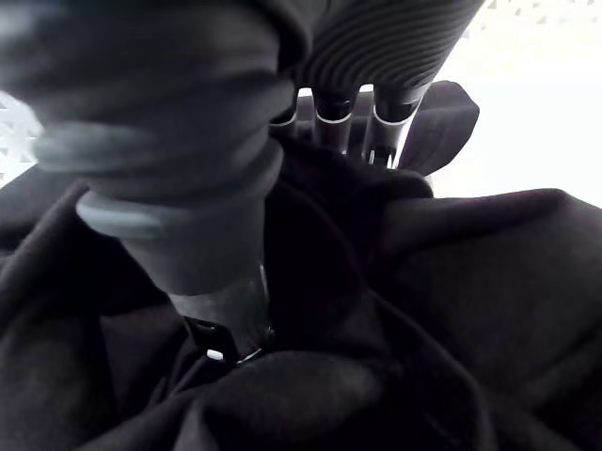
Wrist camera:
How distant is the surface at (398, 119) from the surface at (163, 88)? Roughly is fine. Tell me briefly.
It's about 10 cm.
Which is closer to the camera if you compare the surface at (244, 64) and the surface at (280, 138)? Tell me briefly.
The surface at (244, 64) is closer.
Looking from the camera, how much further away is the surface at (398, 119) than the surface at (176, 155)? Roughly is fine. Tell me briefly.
About 7 cm.
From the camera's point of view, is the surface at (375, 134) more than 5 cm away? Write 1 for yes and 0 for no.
1
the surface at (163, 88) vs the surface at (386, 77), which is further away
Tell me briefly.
That's the surface at (386, 77).
